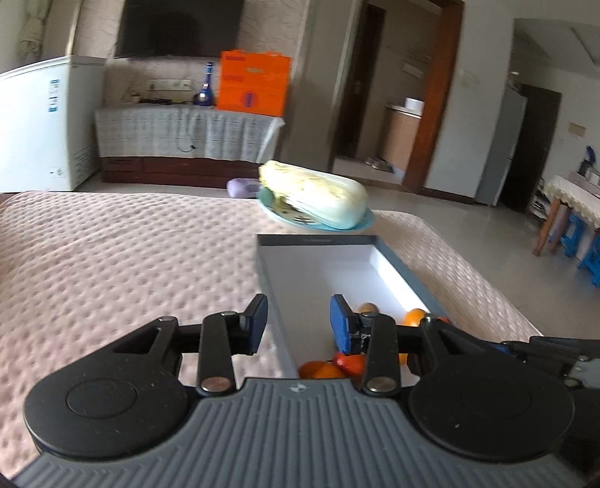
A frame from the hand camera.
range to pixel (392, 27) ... 105 inches.
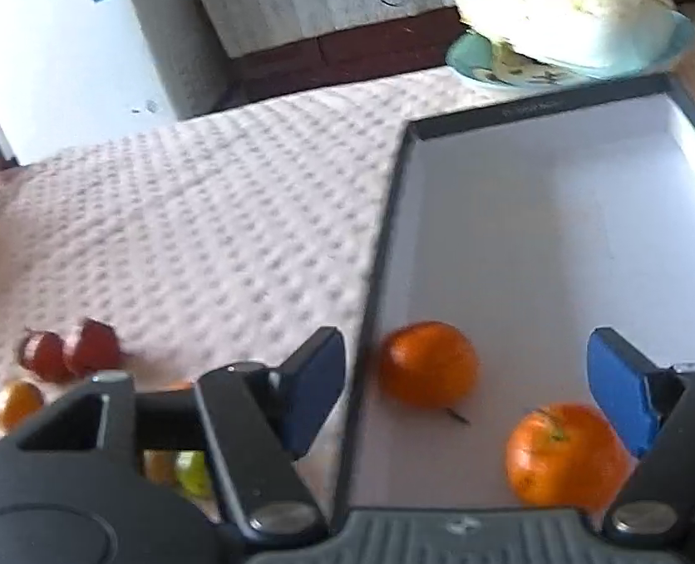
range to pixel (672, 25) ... 15 inches.
